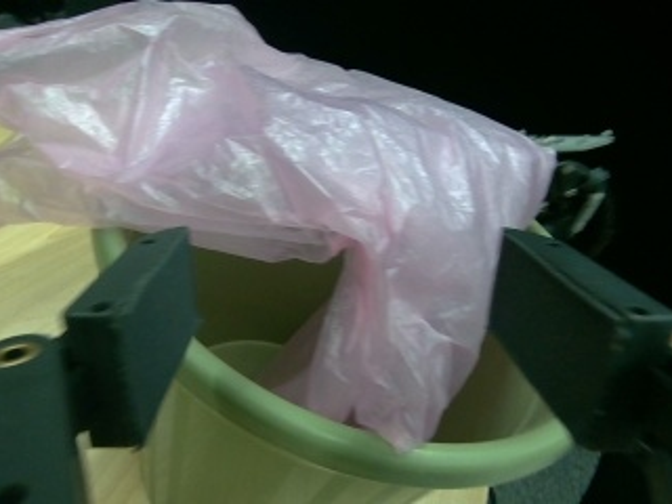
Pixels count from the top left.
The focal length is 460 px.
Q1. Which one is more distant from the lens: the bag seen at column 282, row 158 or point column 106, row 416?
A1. The bag seen at column 282, row 158

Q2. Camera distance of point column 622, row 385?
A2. 7.2 centimetres

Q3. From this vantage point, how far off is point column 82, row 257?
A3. 37.9 centimetres

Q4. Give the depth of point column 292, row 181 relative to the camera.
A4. 13.7 centimetres

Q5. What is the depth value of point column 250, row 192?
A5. 13.9 centimetres

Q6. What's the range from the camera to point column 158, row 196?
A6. 14.2 centimetres

